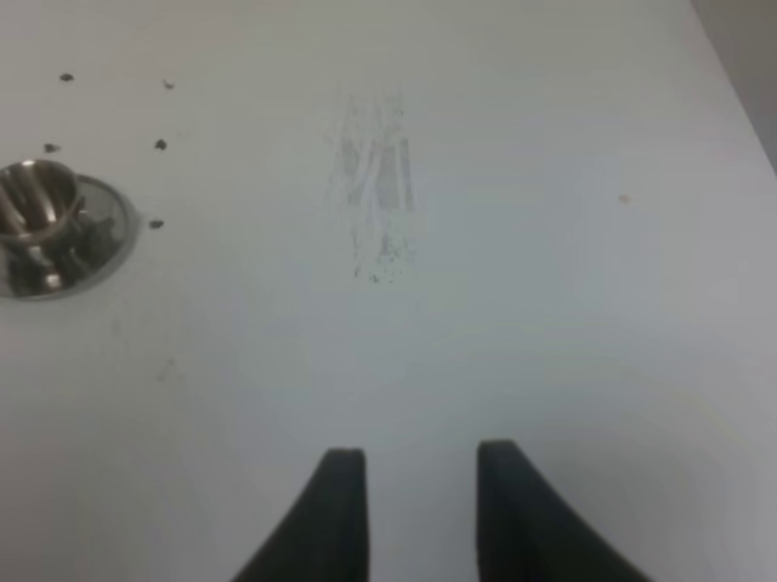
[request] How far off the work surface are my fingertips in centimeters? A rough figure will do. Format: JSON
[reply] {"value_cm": 23}
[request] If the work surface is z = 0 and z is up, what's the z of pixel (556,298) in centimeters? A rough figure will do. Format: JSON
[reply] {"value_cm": 0}
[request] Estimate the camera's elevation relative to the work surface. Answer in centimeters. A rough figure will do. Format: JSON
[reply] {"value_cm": 34}
